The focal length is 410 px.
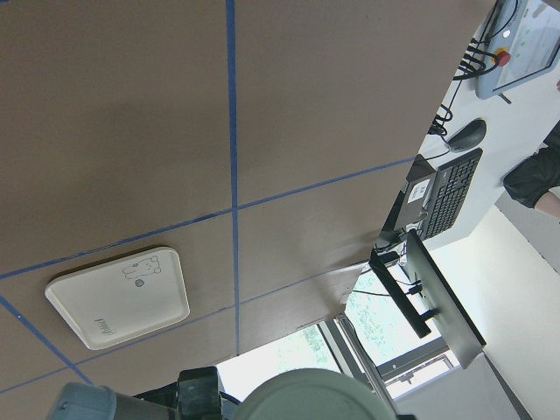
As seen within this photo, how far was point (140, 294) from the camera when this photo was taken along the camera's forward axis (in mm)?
808

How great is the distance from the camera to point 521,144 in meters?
1.259

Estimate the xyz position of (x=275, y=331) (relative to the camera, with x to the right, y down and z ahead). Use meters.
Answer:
(-0.016, 0.388, 1.318)

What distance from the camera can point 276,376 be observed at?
18.1 centimetres

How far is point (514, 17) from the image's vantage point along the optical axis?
29.83 inches

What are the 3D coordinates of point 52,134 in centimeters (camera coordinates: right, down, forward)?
(-26.5, -9.0, 47.2)

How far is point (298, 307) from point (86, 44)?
979 mm

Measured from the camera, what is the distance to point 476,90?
2.997 ft

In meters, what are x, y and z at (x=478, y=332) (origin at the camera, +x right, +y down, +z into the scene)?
(0.446, 0.271, 0.912)

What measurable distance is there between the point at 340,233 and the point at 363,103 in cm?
39.0

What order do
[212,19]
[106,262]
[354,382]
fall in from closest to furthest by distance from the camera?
1. [354,382]
2. [212,19]
3. [106,262]

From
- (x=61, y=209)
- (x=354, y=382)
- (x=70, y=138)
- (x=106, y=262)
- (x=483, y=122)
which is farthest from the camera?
(x=483, y=122)

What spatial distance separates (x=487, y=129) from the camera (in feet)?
3.597

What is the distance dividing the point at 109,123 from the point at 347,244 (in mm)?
689

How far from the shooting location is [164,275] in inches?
31.19

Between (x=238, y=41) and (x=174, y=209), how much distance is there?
29.4 cm

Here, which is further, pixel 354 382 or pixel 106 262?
pixel 106 262

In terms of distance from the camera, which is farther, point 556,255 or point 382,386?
point 556,255

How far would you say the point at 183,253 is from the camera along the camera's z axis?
2.512 feet

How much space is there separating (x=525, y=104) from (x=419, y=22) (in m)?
0.680

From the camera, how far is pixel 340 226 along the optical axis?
944mm

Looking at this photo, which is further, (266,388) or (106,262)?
(106,262)

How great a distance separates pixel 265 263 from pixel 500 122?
0.738 m
